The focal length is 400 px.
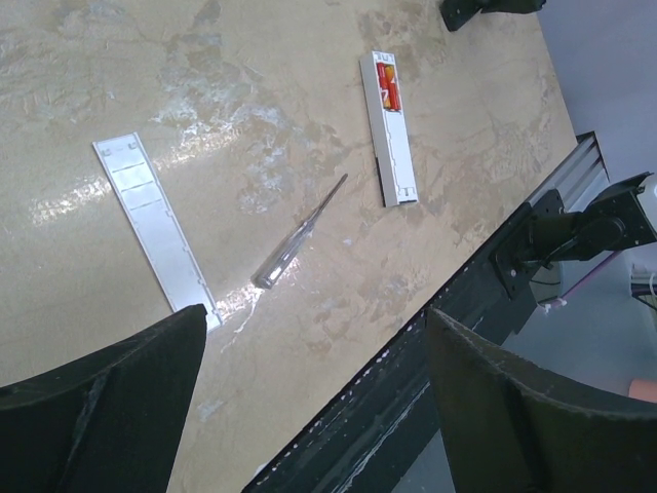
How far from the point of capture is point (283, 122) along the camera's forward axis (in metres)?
0.344

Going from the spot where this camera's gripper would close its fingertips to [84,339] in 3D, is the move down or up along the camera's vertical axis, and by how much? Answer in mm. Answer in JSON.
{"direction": "down", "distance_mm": 32}

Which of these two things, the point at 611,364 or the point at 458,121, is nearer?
the point at 458,121

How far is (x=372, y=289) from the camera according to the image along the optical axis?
0.389m

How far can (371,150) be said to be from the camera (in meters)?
0.400

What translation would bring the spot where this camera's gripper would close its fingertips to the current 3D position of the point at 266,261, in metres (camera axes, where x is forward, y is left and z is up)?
(0.178, 0.048, 0.015)

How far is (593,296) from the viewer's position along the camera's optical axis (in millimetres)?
650

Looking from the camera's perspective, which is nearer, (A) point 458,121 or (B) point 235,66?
(B) point 235,66

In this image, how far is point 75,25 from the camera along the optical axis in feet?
0.847

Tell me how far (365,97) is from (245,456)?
0.341 meters

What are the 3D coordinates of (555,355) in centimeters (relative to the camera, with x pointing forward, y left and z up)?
(56.8, -31.6, -15.2)

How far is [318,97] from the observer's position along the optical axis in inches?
14.47

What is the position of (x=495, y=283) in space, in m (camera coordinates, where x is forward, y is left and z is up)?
(0.497, -0.199, -0.043)

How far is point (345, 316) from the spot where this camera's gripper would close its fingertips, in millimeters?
224

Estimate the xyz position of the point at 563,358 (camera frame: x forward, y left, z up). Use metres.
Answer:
(0.578, -0.333, -0.159)

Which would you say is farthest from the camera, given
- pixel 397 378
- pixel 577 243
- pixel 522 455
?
pixel 577 243

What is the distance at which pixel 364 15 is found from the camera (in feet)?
1.337

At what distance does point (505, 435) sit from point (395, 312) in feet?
1.082

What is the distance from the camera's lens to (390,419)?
384 mm

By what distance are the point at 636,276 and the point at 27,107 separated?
91.4cm

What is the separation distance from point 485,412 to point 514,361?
0.047ft

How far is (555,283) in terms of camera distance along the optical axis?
57.5cm

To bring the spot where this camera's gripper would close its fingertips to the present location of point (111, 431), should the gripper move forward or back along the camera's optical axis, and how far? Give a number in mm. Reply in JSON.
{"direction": "back", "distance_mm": 65}

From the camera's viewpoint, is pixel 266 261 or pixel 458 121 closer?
pixel 266 261

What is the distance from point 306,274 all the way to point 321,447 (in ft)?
0.485

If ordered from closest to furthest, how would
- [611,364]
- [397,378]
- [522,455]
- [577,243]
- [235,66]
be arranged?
[522,455], [235,66], [397,378], [577,243], [611,364]

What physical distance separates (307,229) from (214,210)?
0.083m
